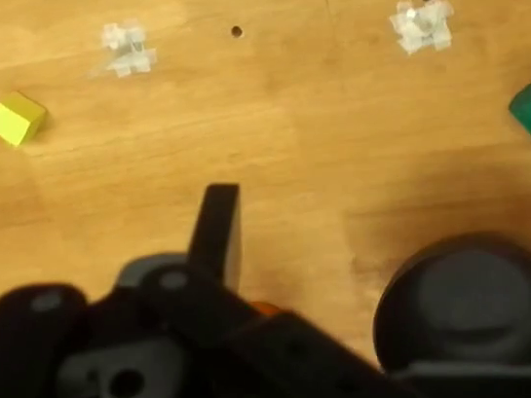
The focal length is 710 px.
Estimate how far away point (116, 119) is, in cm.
64.6
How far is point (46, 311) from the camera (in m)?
0.105
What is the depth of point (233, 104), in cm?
62.4
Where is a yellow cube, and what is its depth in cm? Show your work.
Position in the image: (16, 119)
Opposite edges: (3, 138), (28, 99)
Span in pixels = √((28 - 3)² + (138 - 99)²) = 46 px
Real span ≈ 4.1 cm
Depth = focal length × real span / span in pixels = 710 × 4.1 / 46 = 63.3 cm
